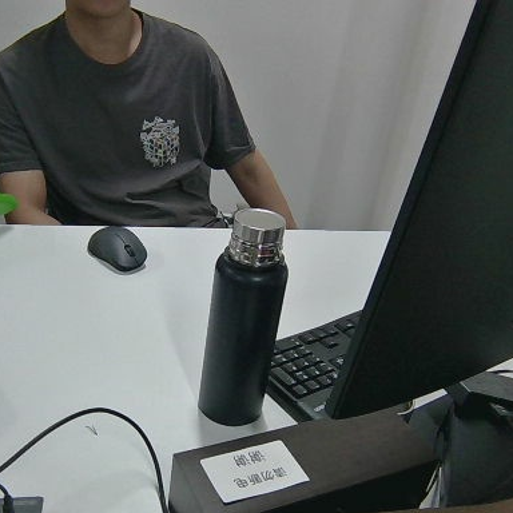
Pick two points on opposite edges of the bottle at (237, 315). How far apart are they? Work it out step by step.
True span ≈ 6.7 cm
Opposite edges: (209, 311), (278, 322)
Span in the image = √((278 − 209)² + (322 − 311)²) = 70 px
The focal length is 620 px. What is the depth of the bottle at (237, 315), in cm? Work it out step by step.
Distance from the camera = focal length × true span ÷ span in the image = 620 × 6.7 ÷ 70 = 59.3 cm
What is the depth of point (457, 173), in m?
0.366
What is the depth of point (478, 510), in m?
0.454
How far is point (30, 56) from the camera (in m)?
1.125
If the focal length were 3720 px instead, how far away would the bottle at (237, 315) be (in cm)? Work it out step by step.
Distance from the camera = focal length × true span ÷ span in the image = 3720 × 6.7 ÷ 70 = 356.1 cm
